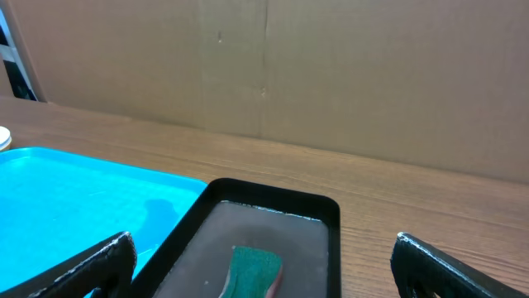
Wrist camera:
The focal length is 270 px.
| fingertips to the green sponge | 22.8 centimetres |
